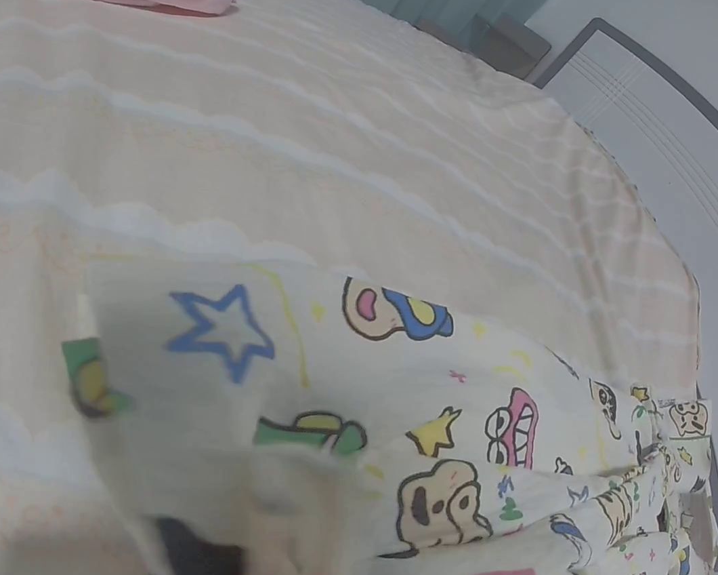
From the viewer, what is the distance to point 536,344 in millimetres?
183

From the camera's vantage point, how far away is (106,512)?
0.179 feet

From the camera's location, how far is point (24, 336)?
6.2cm

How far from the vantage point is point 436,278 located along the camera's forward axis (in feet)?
0.600

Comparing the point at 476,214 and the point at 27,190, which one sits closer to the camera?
the point at 27,190

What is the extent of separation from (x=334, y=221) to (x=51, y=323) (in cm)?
11.9

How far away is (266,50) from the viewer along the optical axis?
25.7 centimetres

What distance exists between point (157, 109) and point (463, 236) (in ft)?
0.614

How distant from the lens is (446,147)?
32.6cm

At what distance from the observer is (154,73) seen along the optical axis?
16.0cm

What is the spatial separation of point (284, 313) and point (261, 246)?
0.112ft

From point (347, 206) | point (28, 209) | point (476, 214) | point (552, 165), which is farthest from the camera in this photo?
point (552, 165)

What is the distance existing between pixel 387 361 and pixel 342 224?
70 millimetres

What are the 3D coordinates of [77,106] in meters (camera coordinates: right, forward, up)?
(-0.115, 0.116, 0.088)

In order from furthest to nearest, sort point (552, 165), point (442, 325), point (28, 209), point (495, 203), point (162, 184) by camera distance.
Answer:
point (552, 165)
point (495, 203)
point (442, 325)
point (162, 184)
point (28, 209)

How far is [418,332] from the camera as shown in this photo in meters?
0.133

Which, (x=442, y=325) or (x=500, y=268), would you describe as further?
(x=500, y=268)

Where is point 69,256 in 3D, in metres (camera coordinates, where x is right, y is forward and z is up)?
(-0.083, 0.081, 0.013)

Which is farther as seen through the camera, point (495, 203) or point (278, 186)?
point (495, 203)

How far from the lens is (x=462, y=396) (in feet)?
0.417

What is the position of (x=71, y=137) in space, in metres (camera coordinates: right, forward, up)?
(-0.106, 0.105, 0.066)

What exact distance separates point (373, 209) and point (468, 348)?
8.2cm

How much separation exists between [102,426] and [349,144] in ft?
0.662
